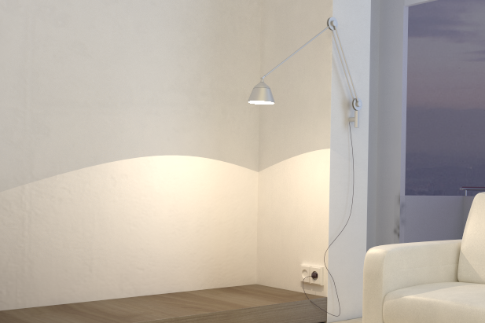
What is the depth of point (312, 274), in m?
4.411
